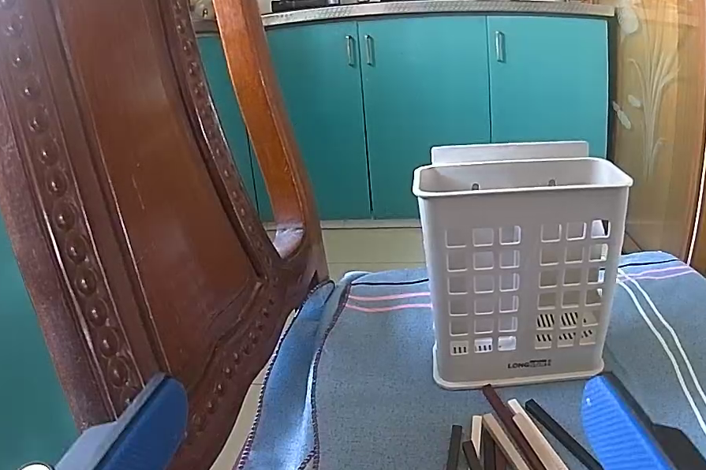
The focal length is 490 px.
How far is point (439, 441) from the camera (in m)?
0.305
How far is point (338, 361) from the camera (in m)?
0.376
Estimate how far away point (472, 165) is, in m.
0.357
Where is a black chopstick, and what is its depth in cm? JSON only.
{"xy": [457, 432], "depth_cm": 30.9}
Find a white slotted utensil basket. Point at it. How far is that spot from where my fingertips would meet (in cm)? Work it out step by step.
Where the fingertips would meet: at (382, 370), depth: about 13.1 cm
White slotted utensil basket: at (523, 240), depth: about 30.4 cm
Ahead = object depth - fingertip depth = 30.4 - 13.1 = 17.3 cm
Right of the fingertips: about 9.1 cm
Down from the fingertips: about -3.7 cm
Distance = sqrt(ahead^2 + right^2 + down^2) = sqrt(17.3^2 + 9.1^2 + (-3.7)^2) = 19.9 cm
